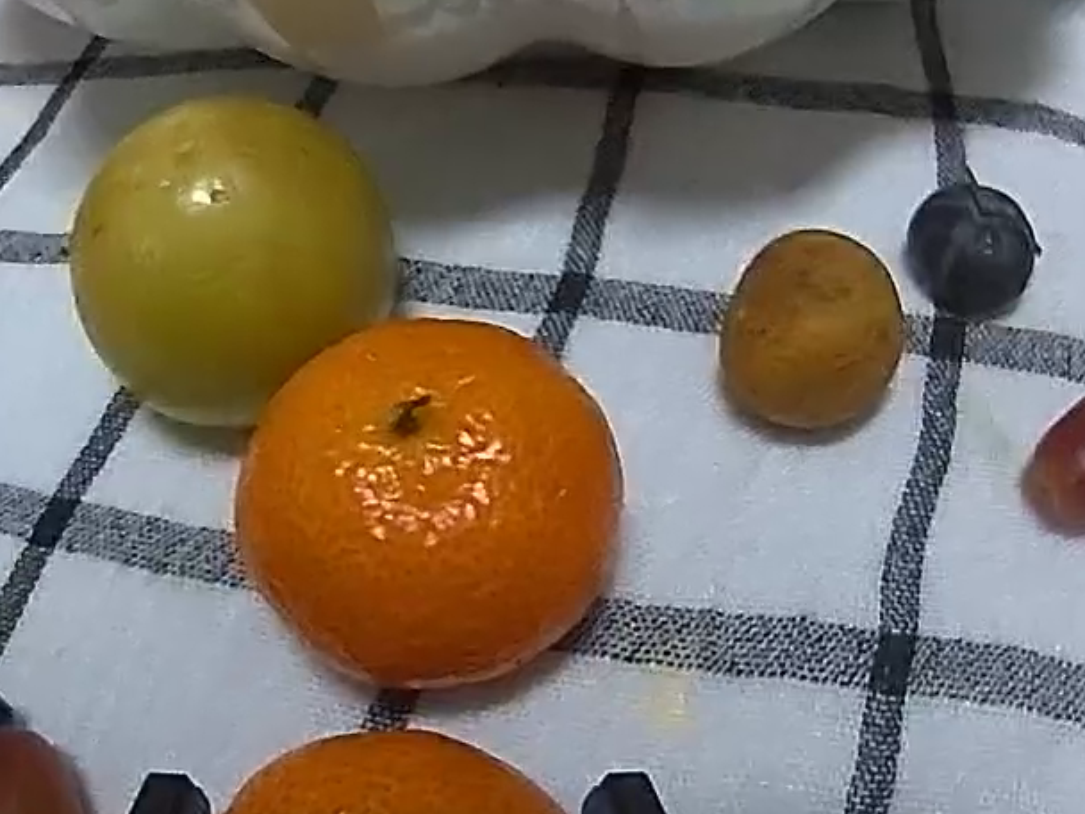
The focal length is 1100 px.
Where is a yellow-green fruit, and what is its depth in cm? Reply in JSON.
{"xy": [234, 245], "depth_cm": 14.0}
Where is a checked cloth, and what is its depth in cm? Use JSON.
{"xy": [859, 689], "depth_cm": 12.9}
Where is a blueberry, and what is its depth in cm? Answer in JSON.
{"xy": [968, 245], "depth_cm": 14.5}
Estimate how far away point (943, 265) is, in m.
0.148
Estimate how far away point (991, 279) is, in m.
0.145
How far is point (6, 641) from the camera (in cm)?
15.7
